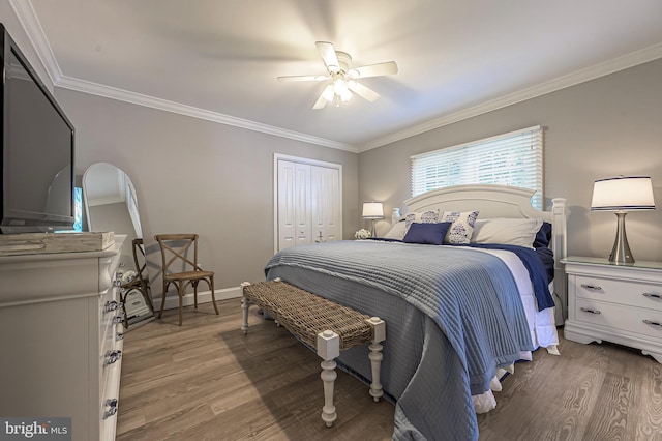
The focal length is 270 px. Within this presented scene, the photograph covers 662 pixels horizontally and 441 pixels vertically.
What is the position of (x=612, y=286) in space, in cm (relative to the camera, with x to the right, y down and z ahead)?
(222, 52, 210)

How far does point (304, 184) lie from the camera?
14.4ft

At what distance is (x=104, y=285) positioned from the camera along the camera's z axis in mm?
828

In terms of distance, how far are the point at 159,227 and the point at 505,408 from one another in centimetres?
357

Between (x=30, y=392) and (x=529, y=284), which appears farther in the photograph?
(x=529, y=284)

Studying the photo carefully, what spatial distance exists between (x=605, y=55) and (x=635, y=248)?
5.59ft

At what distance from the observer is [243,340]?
233 centimetres

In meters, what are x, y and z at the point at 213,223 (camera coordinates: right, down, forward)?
(-1.56, 0.03, 3.54)

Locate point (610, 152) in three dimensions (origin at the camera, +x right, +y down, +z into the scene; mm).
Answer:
(2564, -621, 2436)

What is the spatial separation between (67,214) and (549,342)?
11.0 feet

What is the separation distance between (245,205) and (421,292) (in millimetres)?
3031

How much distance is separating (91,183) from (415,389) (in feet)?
11.1

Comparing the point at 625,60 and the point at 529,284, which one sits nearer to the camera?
the point at 529,284

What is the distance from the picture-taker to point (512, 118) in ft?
10.1

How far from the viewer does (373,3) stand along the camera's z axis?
1743 mm

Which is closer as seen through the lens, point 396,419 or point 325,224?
point 396,419

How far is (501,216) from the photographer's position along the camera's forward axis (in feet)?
10.0

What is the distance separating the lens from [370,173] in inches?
191

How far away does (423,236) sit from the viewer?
288 centimetres

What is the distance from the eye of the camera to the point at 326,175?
4.69 meters

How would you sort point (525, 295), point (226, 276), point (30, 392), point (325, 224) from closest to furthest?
point (30, 392)
point (525, 295)
point (226, 276)
point (325, 224)

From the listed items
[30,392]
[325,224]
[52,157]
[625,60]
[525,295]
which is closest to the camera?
[30,392]

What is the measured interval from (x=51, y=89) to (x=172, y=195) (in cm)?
138
